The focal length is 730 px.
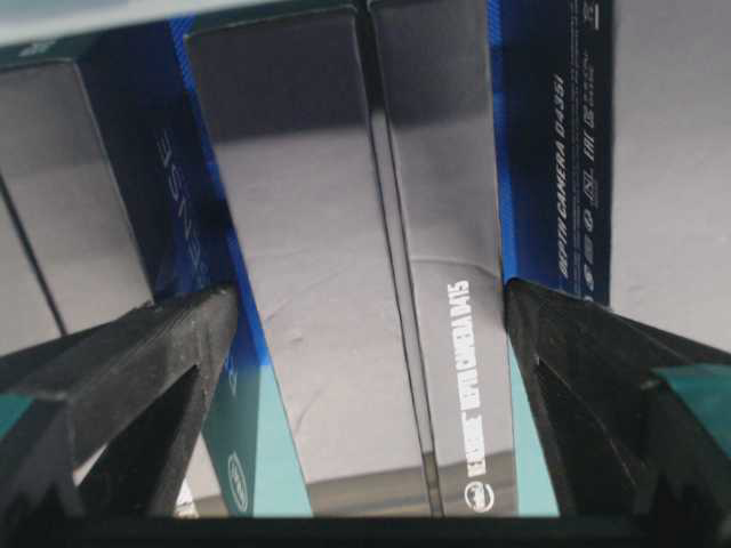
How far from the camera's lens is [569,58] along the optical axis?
16.0 cm

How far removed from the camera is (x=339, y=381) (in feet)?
0.559

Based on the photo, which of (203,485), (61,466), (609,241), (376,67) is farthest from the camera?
(203,485)

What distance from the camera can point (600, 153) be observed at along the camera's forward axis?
0.498 ft

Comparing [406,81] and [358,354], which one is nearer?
[406,81]

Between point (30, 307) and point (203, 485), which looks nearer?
point (30, 307)

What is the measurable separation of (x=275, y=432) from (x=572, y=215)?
129mm

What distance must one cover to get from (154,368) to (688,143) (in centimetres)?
11.2

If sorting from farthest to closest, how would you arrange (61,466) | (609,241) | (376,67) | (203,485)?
(203,485) > (609,241) > (376,67) > (61,466)

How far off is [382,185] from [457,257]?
0.93 inches

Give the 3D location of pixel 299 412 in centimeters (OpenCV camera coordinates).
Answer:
(-1.3, 3.4, 17.4)

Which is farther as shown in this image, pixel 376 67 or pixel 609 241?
pixel 609 241

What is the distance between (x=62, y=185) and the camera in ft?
0.466

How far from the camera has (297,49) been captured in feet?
0.433

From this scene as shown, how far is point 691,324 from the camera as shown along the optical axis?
0.169 meters

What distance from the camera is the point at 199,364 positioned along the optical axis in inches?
6.08

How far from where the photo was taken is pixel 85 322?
157 millimetres

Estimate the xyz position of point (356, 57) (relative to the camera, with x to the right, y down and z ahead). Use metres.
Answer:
(0.001, -0.039, 0.134)

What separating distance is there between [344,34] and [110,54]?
0.053 metres

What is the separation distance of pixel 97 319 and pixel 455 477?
0.097m

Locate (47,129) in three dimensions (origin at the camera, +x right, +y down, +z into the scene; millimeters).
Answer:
(-58, -26, 137)

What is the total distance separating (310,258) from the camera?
0.153 metres
